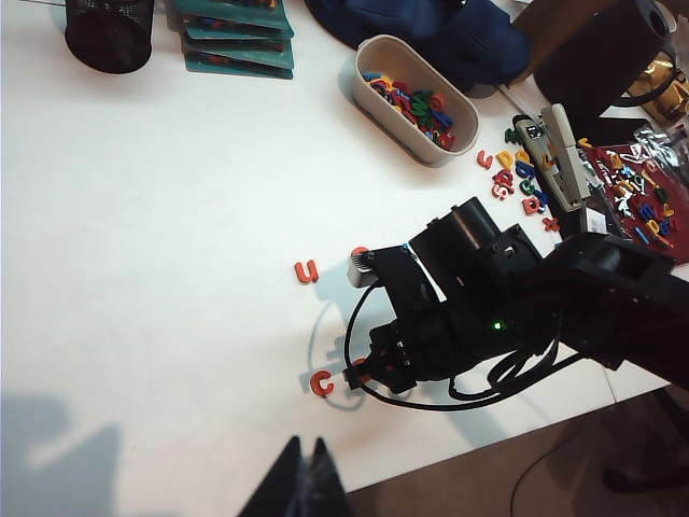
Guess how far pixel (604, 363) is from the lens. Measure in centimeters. 28.6 cm.
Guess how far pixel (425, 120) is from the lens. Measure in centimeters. 66.5 cm.
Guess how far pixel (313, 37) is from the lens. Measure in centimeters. 66.5 cm.
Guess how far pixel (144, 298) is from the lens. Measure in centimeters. 44.9 cm.
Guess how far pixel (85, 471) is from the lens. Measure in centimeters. 38.2 cm.
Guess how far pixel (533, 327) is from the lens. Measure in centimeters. 30.5 cm.
